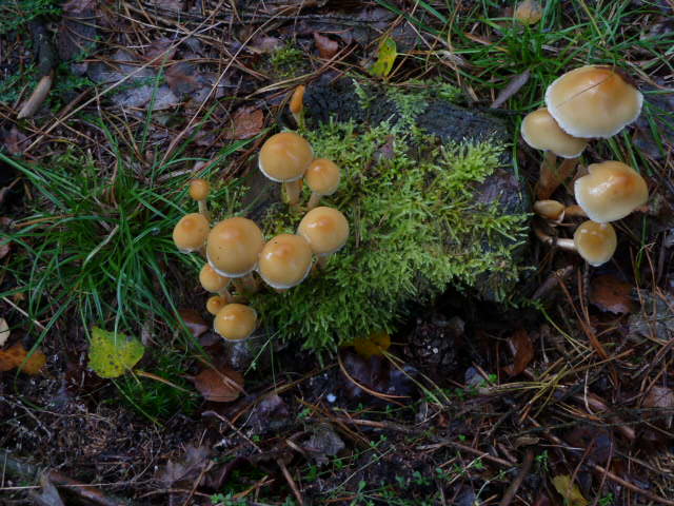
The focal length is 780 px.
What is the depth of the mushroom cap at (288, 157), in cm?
54.4
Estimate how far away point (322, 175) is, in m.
0.535
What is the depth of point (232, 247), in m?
0.541
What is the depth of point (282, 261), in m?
0.489
